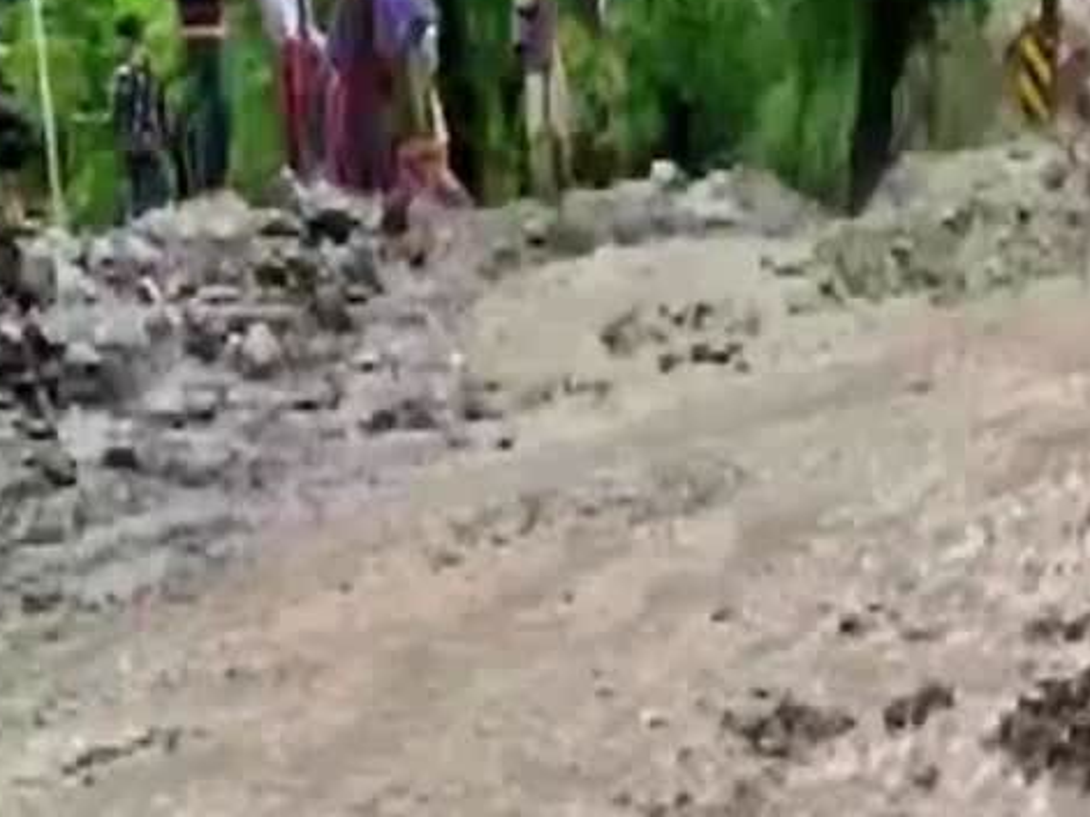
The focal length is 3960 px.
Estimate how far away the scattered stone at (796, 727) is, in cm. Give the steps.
Opposite edges: (721, 719), (855, 722)
Real size ≈ 35.4 cm
Size in the image = sqrt((855 - 721)^2 + (722 - 719)^2) = 134 px
Depth = focal length * real size / size in the image = 3960 * 35.4 / 134 = 1046.1 cm
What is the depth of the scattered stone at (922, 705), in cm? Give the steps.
Opposite edges: (883, 722), (953, 688)
Real size ≈ 20.6 cm
Size in the image = sqrt((953 - 883)^2 + (722 - 688)^2) = 78 px
Depth = focal length * real size / size in the image = 3960 * 20.6 / 78 = 1045.8 cm
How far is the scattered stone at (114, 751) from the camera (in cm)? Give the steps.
Opposite edges: (61, 766), (183, 732)
Real size ≈ 35.2 cm
Size in the image = sqrt((183 - 61)^2 + (766 - 732)^2) = 127 px
Depth = focal length * real size / size in the image = 3960 * 35.2 / 127 = 1097.6 cm
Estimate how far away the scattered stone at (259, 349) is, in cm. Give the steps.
Opposite edges: (259, 322), (259, 377)
Real size ≈ 23.2 cm
Size in the image = 377 - 322 = 55 px
Depth = focal length * real size / size in the image = 3960 * 23.2 / 55 = 1670.4 cm
